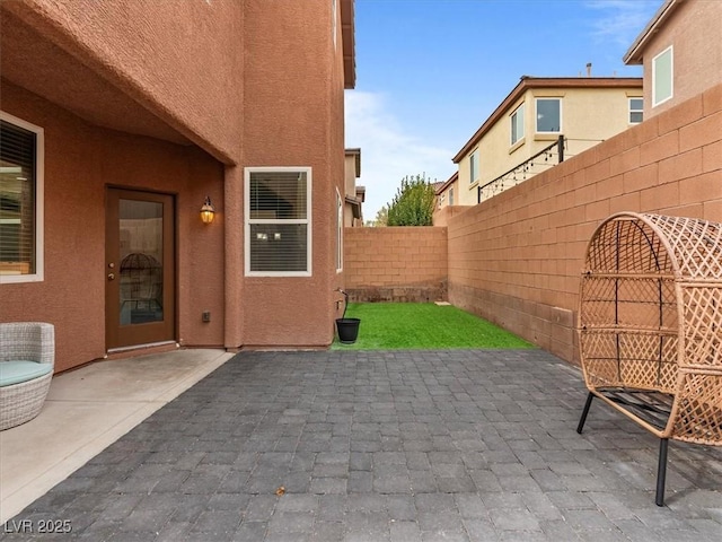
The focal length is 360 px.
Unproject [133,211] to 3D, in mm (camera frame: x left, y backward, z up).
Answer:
(3405, -5453, 887)

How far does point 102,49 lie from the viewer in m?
2.61

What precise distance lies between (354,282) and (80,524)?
997 cm

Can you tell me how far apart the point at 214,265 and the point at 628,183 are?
564cm

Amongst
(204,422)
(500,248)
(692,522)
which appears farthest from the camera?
(500,248)

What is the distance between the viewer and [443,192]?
24.2m

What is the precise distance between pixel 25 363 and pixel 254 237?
314 centimetres

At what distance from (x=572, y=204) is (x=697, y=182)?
1.90 m

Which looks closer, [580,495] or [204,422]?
[580,495]

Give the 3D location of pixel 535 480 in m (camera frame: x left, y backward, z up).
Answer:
(-1.11, -2.31, -1.33)

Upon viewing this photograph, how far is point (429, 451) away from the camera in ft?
8.81

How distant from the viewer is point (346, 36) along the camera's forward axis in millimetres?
9375

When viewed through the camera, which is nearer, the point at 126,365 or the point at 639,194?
the point at 639,194

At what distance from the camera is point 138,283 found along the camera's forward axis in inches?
216

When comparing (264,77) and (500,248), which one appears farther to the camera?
(500,248)

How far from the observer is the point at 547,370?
460 centimetres

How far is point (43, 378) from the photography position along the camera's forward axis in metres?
3.21

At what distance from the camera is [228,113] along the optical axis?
517 centimetres

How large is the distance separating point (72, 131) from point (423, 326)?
653 centimetres

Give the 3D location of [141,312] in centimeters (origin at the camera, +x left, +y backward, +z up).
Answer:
(332, -552, -62)

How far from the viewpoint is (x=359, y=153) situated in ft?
52.8

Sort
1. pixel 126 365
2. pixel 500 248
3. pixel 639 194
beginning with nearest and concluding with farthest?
pixel 639 194 < pixel 126 365 < pixel 500 248

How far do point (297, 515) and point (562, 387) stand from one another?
10.7ft
